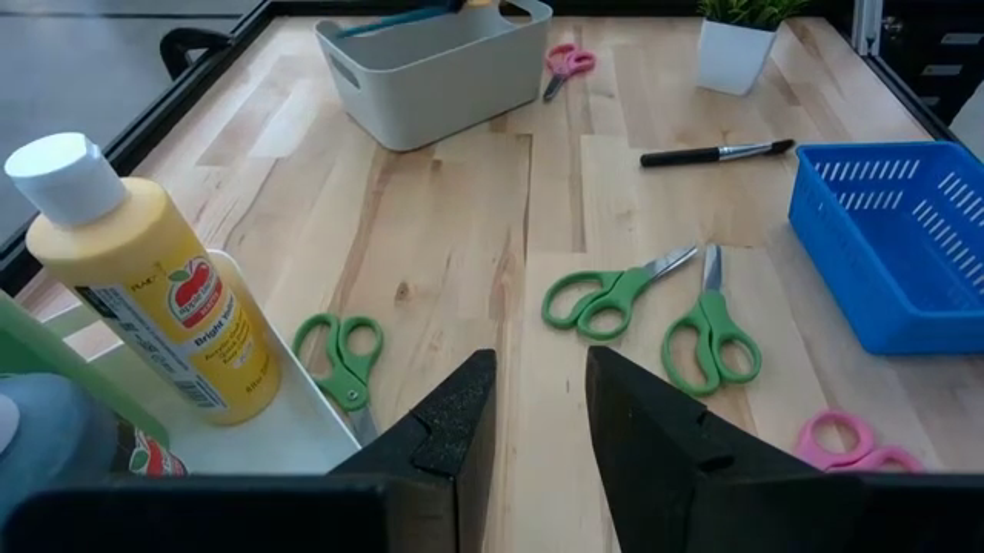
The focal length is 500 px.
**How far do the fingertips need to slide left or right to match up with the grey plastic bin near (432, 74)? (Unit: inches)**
left: 2.5

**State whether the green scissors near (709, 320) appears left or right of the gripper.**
right

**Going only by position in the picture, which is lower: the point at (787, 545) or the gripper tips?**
the point at (787, 545)

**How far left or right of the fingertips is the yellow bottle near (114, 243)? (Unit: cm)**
left: 15.0

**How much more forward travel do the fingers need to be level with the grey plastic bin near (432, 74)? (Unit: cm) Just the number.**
34.4

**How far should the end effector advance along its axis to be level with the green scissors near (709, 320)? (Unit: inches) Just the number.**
7.4

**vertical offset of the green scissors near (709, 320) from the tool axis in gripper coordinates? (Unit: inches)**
down: 2.9

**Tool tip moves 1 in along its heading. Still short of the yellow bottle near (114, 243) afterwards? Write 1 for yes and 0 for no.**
1

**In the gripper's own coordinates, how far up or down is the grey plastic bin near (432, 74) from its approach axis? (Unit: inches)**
up: 3.0

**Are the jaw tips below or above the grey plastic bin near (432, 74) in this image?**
below

